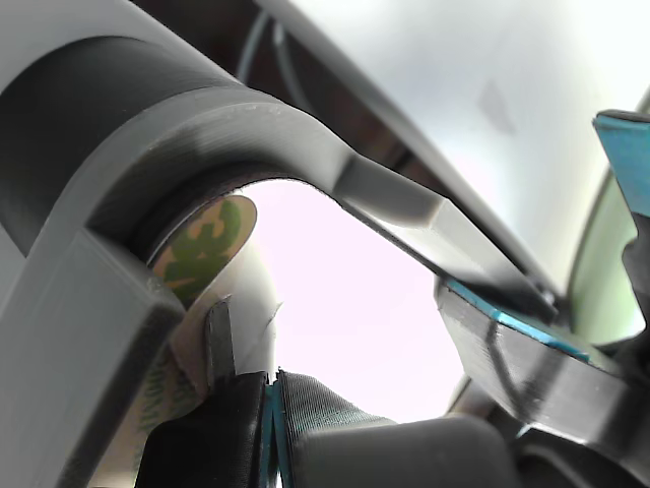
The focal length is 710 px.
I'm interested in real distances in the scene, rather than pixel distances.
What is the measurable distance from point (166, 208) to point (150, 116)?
0.015 m

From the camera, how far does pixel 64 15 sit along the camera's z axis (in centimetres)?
13.3

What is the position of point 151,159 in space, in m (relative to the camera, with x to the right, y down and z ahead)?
(-0.027, -0.015, 0.100)

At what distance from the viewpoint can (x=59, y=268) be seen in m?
0.095

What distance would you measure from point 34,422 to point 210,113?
0.177 ft

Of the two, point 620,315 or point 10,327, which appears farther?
point 620,315

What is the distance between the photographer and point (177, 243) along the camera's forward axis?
0.101 metres

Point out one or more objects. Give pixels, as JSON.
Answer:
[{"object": "protective film", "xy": [208, 245]}]

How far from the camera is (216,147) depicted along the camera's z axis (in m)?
0.109

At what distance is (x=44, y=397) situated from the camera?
8.9 centimetres

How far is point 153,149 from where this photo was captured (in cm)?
9.9

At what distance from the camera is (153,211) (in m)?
0.105

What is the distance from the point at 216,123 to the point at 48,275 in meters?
0.035

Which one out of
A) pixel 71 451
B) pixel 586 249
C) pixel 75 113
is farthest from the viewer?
pixel 586 249

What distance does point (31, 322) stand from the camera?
94mm

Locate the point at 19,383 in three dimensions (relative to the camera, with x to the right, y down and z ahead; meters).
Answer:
(-0.047, 0.018, 0.092)

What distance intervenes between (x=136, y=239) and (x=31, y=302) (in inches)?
0.76

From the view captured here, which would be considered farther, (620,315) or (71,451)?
(620,315)
